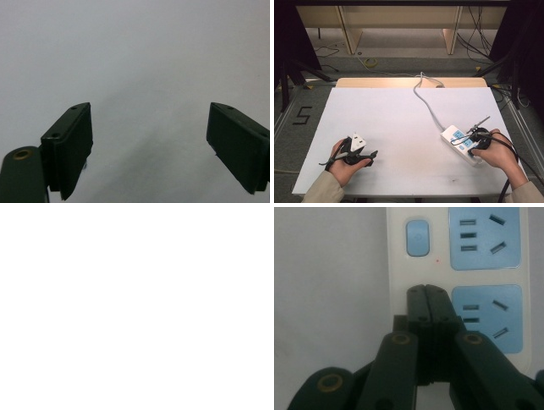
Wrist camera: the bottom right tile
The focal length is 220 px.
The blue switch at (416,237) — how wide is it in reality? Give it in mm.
11 millimetres
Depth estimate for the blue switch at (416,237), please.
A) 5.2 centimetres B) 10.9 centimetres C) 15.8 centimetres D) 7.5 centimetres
B)
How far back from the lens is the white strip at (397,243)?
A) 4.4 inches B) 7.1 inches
A)
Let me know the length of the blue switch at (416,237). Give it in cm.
1.8 centimetres
